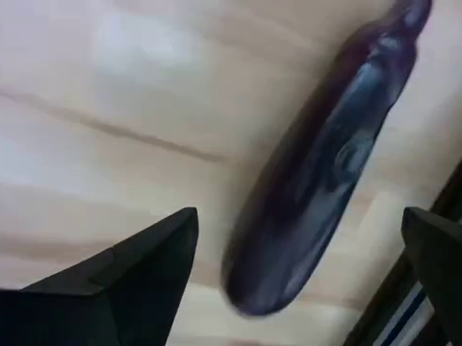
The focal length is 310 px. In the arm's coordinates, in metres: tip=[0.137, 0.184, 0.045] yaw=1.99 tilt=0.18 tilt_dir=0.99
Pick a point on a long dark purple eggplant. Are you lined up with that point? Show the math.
Long dark purple eggplant: pixel (295, 206)
Going straight down, the gripper lands at: (297, 184)
Offset right in the picture: about -0.001 m
Offset up in the picture: about -0.009 m
Picture right, in the arm's axes = (cos(yaw), sin(yaw)) = (cos(1.99), sin(1.99)) = (-0.407, 0.913)
Picture up, in the arm's axes = (-sin(yaw), cos(yaw)) = (-0.913, -0.407)
Move = offset right * picture right + offset up * picture up = -0.001 * (-0.407, 0.913) + (-0.009) * (-0.913, -0.407) = (0.009, 0.003) m
New position = tip + move = (0.137, 0.184) + (0.009, 0.003) = (0.146, 0.187) m
Length of the move = sqrt(0.009^2 + 0.003^2) = 0.009 m
Lined up (within 0.02 m)? 0.009 < 0.02, so yes
